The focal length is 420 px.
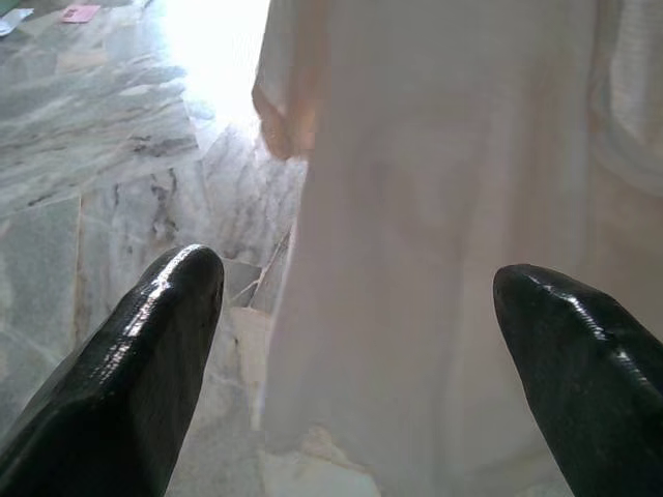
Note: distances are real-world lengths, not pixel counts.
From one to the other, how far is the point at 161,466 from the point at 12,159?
1.390 metres

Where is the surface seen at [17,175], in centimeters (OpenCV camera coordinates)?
(-83.8, -19.2, 110.0)

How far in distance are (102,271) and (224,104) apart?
0.598 m

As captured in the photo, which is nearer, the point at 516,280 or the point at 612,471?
the point at 612,471

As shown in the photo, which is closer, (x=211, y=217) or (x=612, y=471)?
(x=612, y=471)

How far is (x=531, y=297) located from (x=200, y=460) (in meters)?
0.750

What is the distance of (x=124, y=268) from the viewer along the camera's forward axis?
91.5 centimetres

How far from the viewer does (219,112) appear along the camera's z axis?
1.208 meters

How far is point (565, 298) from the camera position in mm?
75

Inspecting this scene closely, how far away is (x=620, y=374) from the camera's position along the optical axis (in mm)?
60

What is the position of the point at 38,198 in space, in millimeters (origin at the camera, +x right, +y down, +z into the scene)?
(-745, -126, 1049)

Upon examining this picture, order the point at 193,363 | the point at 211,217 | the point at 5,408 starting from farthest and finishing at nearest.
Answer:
the point at 211,217 → the point at 5,408 → the point at 193,363

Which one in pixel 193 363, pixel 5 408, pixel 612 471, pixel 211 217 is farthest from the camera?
pixel 211 217

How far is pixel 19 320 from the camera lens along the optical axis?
0.860 meters

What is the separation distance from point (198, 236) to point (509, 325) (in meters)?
0.932

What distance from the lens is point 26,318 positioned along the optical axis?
0.860m

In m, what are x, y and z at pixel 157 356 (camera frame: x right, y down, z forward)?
(-0.027, 0.017, 0.065)

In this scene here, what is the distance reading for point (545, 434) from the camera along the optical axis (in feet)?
0.260

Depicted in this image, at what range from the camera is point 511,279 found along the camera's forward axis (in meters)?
0.093

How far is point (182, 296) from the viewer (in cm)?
7.6

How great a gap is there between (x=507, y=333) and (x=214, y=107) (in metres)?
1.270

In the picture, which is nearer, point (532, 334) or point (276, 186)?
point (532, 334)
